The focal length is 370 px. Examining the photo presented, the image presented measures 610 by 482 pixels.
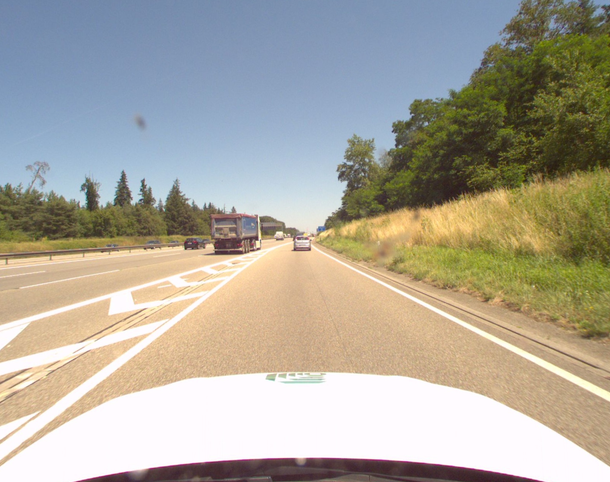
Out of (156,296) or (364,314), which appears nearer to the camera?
(364,314)

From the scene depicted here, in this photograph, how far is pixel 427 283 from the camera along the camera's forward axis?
10.8 m

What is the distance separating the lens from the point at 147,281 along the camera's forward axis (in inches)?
480

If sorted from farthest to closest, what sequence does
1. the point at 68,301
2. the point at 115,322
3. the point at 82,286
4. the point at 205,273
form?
the point at 205,273, the point at 82,286, the point at 68,301, the point at 115,322

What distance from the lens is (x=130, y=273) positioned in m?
14.7

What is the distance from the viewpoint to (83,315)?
700cm

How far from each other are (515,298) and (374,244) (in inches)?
631

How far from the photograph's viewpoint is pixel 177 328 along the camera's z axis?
602cm

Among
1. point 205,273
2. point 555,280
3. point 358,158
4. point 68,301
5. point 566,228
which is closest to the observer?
point 555,280

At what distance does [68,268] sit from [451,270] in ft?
57.4

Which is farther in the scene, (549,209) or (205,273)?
(205,273)

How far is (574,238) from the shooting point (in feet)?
28.0

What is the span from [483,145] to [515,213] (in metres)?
15.9

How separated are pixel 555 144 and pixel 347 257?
39.4 feet

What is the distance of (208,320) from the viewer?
6559 mm

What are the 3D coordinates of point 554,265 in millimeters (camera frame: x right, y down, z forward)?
(5442, 518, 8385)

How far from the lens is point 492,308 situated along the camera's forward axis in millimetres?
7310

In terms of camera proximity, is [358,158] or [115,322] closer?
[115,322]

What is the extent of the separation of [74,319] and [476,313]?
735 centimetres

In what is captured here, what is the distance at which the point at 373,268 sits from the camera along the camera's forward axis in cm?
1530

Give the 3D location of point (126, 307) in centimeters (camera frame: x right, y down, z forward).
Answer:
(-380, 139, 778)

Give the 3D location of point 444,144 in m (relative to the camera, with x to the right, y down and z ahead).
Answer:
(10.61, -7.32, 28.73)

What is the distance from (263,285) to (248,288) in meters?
0.69
